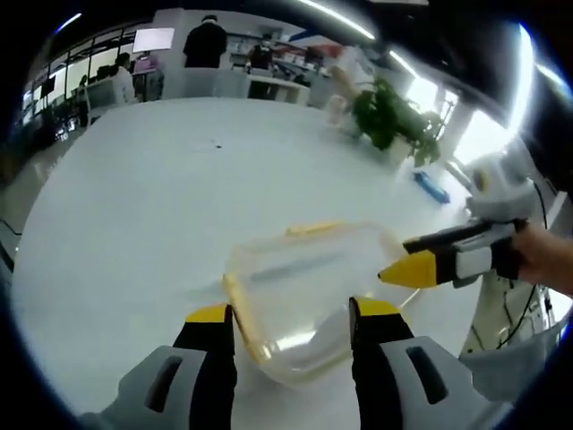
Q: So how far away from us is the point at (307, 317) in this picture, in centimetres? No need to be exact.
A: 16 centimetres.
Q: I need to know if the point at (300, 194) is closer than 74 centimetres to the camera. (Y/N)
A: Y.
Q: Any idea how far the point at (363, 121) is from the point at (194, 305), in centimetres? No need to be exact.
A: 71 centimetres.
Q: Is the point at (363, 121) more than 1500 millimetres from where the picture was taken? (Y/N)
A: N.
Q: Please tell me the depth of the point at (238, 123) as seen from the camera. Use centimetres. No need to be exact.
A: 52 centimetres.
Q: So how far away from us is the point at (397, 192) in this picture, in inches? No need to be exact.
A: 18 inches.
